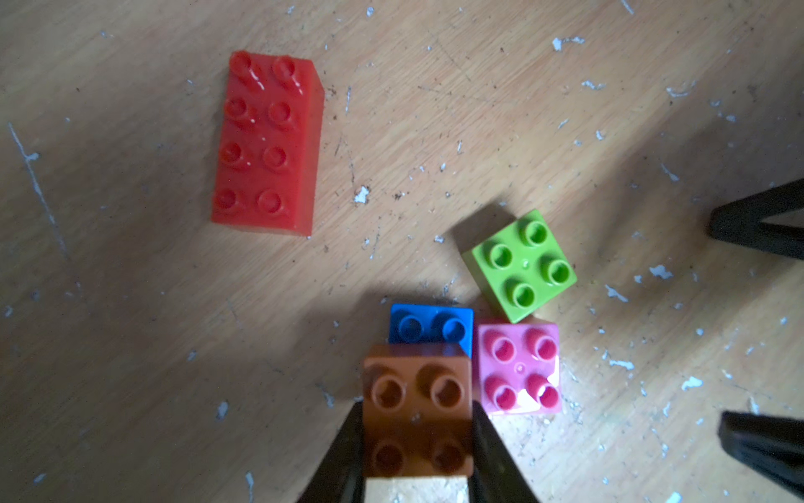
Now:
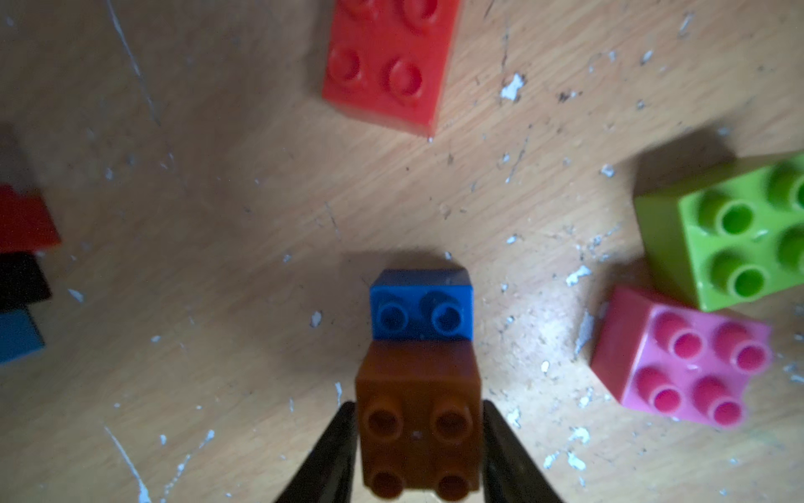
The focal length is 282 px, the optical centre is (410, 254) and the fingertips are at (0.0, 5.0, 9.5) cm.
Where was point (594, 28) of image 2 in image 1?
[406, 154]
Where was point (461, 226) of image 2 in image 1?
[343, 297]
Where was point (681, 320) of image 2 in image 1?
[498, 333]
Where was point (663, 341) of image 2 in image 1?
[490, 352]
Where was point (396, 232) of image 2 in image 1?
[290, 313]
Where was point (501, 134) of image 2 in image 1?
[360, 226]
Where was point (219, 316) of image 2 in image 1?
[119, 432]
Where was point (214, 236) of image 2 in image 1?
[118, 350]
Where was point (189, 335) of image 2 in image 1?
[82, 463]
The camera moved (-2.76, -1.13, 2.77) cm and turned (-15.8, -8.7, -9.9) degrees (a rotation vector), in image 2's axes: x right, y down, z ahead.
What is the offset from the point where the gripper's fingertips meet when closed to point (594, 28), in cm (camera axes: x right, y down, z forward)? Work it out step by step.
Match in image 1: (406, 154)
Lens distortion: small
With the camera's turn undone = (406, 154) rotated by (15.8, 8.7, 9.9) degrees = (480, 57)
Disparity in x = 480 − 594 = -114 px
Pixels from centre = 480 − 410 = 70 px
Depth = (focal length × move right − pixels from centre × move ahead) ÷ disparity = (282 × (-2.76) − 70 × 2.77) ÷ (-114) = (-778.32 − 193.9) ÷ (-114) = -972.22 ÷ (-114) = 8.5 cm
Right of the camera ≈ 5.6 cm
Down from the camera ≈ -6.4 cm
Offset = (right, down, depth) − fingertips = (5.6, -6.4, 8.5) − (0.0, 5.0, 9.5) = (5.6, -11.4, -1.0) cm
Between the fingers? no
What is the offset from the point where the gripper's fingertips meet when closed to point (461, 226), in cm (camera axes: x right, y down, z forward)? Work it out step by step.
Match in image 1: (343, 297)
Lens distortion: small
With the camera's turn undone = (343, 297) rotated by (15.8, 8.7, 9.9) degrees = (387, 211)
Disparity in x = 387 − 461 = -74 px
Pixels from centre = 387 − 410 = -23 px
Depth = (focal length × move right − pixels from centre × move ahead) ÷ disparity = (282 × (-2.76) − (-23) × 2.77) ÷ (-74) = (-778.32 − (-63.71)) ÷ (-74) = -714.61 ÷ (-74) = 9.7 cm
Right of the camera = (x − centre x) × depth ÷ focal length = (461 − 410) × 9.7 ÷ 282 = 1.8 cm
Down from the camera = (y − centre y) × depth ÷ focal length = (226 − 254) × 9.7 ÷ 282 = -1.0 cm
Offset = (right, down, depth) − fingertips = (1.8, -1.0, 9.7) − (0.0, 5.0, 9.5) = (1.8, -6.0, 0.2) cm
Between the fingers? no
